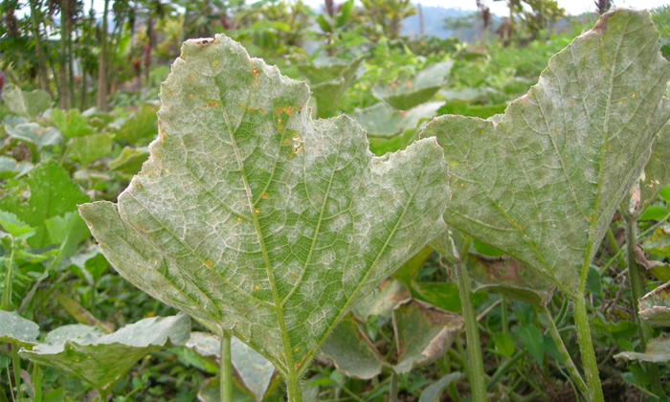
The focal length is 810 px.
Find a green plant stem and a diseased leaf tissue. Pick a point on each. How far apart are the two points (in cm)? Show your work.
Green plant stem: at (636, 297), depth ≈ 56.2 cm
Diseased leaf tissue: at (266, 205), depth ≈ 43.8 cm
Offset across the image ≈ 25.4 cm
Depth offset = 56.2 − 43.8 = 12.4 cm
Straight-line distance = √(offset across the image² + depth offset²) = √(25.4² + 12.4²) = 28.3 cm
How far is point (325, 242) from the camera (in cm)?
45.3
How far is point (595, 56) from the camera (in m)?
0.46
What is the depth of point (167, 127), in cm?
42.4
